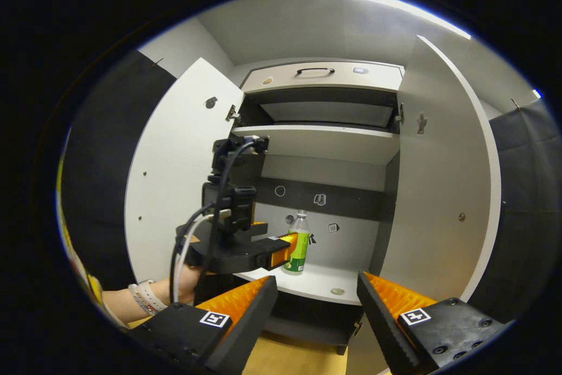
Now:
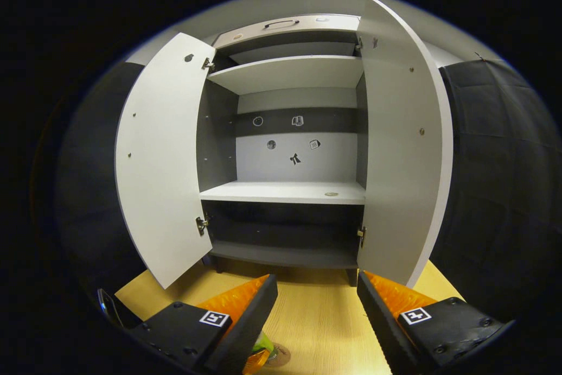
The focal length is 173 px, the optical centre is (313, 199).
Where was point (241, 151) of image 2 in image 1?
[258, 219]
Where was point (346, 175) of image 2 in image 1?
[360, 264]
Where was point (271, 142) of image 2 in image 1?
[290, 217]
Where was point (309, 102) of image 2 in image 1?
[335, 179]
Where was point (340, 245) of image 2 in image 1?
[338, 325]
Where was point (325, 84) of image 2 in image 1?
[355, 159]
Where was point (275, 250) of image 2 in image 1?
[272, 320]
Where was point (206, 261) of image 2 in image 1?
hidden
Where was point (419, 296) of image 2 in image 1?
on the gripper
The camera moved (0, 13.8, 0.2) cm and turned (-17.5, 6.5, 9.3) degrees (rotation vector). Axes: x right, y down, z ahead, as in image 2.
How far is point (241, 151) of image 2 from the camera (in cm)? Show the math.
In image 1: (258, 219)
Lens distortion: too large to triangulate
Estimated depth ≈ 60.8 cm
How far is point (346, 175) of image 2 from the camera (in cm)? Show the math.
In image 1: (360, 264)
Lens distortion: too large to triangulate
Estimated depth ≈ 60.4 cm
